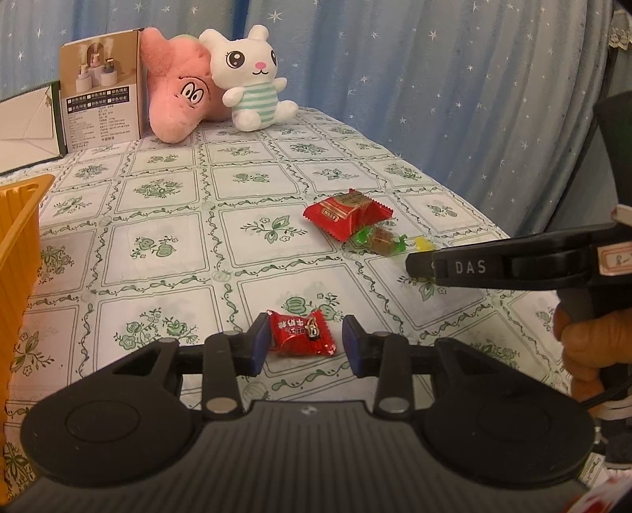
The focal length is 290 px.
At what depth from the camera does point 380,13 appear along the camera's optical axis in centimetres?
54.7

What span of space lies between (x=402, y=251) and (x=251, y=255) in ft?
0.424

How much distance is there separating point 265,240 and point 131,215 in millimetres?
131

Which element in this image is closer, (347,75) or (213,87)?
(213,87)

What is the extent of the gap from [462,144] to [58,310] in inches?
41.13

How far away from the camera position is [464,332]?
0.186 metres

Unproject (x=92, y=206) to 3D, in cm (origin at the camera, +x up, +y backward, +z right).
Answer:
(4.4, -23.9, -22.0)

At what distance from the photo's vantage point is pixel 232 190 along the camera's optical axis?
28.8 centimetres

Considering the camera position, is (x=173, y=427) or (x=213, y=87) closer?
(x=173, y=427)

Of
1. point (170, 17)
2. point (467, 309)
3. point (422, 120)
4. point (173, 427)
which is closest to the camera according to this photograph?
point (173, 427)

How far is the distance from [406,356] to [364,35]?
2.532ft

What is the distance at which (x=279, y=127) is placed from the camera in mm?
477

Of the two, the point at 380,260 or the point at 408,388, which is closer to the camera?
the point at 408,388

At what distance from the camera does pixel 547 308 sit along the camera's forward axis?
211 mm

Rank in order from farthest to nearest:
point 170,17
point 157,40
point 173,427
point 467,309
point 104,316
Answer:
1. point 170,17
2. point 157,40
3. point 467,309
4. point 104,316
5. point 173,427

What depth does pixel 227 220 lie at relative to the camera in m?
0.248

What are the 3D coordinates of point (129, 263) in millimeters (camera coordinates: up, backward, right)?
(-10, -194, -135)

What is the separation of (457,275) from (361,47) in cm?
70.7

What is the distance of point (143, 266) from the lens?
0.194 meters

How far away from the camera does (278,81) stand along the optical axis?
1.423 ft

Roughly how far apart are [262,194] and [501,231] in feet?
0.940

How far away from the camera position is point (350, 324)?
12.5 cm

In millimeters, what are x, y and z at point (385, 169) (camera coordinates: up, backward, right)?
(110, -383, 105)
